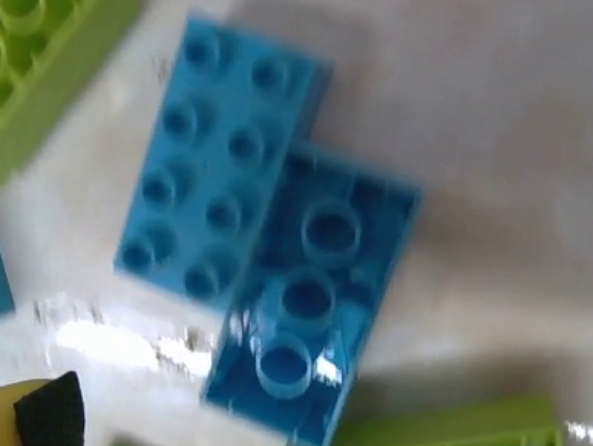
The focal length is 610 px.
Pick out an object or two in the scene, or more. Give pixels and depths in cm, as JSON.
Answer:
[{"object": "legos", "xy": [222, 163], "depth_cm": 13.7}]

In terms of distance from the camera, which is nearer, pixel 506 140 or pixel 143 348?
pixel 506 140

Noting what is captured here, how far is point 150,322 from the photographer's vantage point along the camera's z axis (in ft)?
0.56

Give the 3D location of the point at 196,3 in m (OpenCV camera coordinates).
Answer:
(-0.025, -0.056, 0.153)

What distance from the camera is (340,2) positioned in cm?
14.4

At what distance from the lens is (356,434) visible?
0.499ft

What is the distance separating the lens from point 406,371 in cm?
15.4

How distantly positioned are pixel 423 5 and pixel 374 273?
65 millimetres

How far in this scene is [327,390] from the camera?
0.468ft

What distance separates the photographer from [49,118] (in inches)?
6.37

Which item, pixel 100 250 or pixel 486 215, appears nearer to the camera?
pixel 486 215

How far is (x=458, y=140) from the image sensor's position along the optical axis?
14.2 centimetres

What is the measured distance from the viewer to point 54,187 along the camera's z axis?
0.563 ft

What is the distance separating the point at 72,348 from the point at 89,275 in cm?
2.2

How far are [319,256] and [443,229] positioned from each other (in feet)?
0.11

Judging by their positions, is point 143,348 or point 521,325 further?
point 143,348

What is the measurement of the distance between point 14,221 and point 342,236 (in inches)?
3.88

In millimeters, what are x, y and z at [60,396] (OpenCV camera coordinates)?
(-35, 26, 94)
